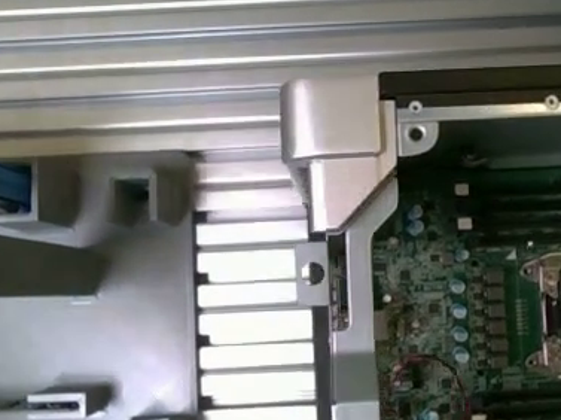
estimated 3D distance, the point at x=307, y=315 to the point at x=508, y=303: 5 inches
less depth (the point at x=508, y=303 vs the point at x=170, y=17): the point at x=508, y=303
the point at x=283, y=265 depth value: 15 inches
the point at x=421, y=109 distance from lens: 8 inches
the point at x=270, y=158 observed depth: 15 inches
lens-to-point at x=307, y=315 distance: 15 inches
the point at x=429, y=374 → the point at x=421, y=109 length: 8 inches
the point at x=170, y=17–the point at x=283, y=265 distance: 7 inches
